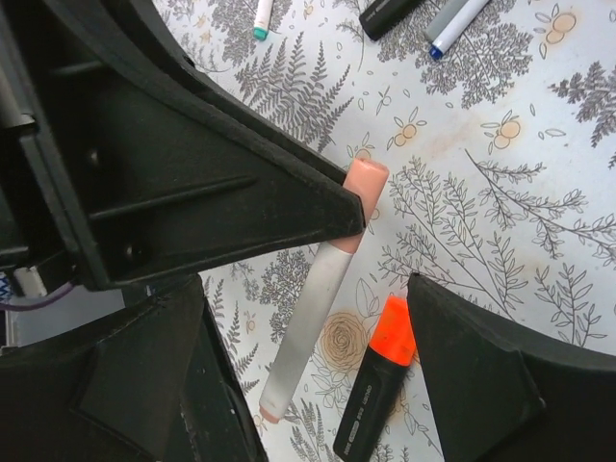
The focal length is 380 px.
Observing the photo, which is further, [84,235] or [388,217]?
[388,217]

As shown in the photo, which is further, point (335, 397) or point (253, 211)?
point (335, 397)

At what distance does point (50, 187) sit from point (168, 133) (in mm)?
34

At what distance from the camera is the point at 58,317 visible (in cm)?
59.6

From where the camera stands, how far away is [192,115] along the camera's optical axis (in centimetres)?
10.4

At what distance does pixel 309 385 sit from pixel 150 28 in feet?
0.763

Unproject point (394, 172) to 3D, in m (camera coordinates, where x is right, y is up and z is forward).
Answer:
(0.056, 0.041, 0.249)

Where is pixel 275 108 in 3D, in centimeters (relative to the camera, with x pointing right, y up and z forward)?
(-2.9, 11.2, 33.4)

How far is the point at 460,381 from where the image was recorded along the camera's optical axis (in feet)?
0.323

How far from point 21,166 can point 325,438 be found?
234mm

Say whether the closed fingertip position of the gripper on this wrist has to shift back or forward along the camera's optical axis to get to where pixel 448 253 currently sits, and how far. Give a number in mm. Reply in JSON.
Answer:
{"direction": "forward", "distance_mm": 70}

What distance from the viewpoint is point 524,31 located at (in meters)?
0.210

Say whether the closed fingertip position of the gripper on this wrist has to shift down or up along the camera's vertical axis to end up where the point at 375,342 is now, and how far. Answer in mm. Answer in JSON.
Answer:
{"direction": "down", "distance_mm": 44}

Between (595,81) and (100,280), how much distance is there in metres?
0.235

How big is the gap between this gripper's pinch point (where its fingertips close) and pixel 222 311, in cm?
20.9

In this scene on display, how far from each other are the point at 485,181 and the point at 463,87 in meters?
0.062

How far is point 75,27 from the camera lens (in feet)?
0.298

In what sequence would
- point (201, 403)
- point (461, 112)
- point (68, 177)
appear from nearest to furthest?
point (68, 177) → point (461, 112) → point (201, 403)

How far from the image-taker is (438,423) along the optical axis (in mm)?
116

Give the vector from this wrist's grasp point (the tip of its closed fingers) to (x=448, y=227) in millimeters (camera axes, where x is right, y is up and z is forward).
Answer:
(83, 24, 72)

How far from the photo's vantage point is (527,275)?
0.628ft

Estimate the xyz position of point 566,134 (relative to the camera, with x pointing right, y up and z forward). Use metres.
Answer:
(0.131, 0.051, 0.190)

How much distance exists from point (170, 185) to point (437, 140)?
6.94 inches

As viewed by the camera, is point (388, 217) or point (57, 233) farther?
point (388, 217)

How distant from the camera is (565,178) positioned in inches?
7.37

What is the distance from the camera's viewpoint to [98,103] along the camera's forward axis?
104 mm

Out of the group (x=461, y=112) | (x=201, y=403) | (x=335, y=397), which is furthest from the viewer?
(x=201, y=403)
